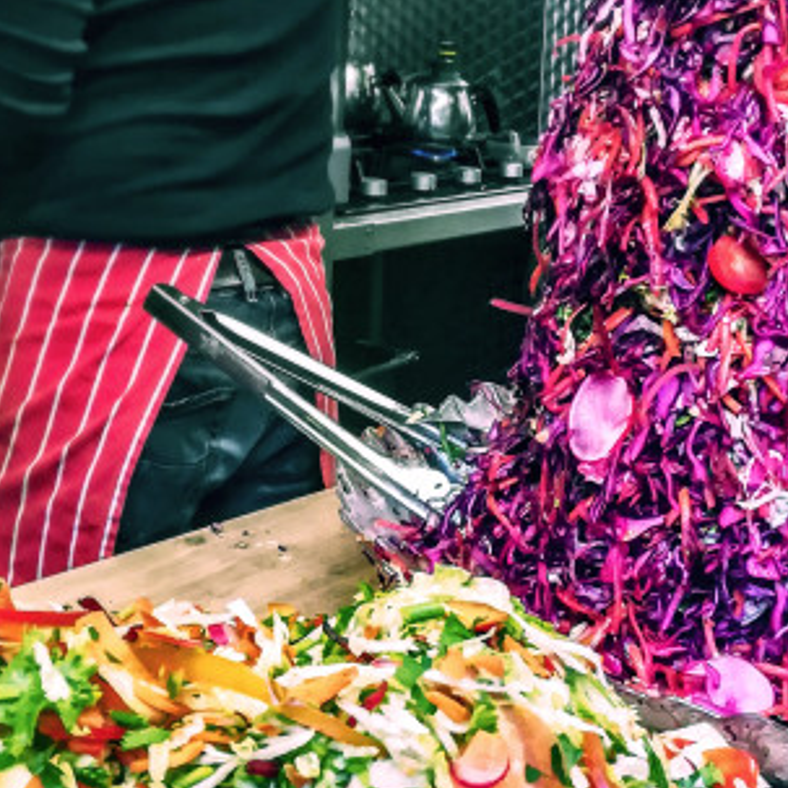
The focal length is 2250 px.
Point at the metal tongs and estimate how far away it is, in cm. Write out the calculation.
Pixel: (308, 417)
Edge pixels: (149, 292), (453, 492)
Apparent size = √((453 − 149)² + (492 − 292)²) = 364 px
Physical size ≈ 22.8 cm
Depth = focal length × physical size / apparent size = 2250 × 22.8 / 364 = 140.9 cm
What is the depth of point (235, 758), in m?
0.953
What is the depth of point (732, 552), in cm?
114.5
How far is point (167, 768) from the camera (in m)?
0.953
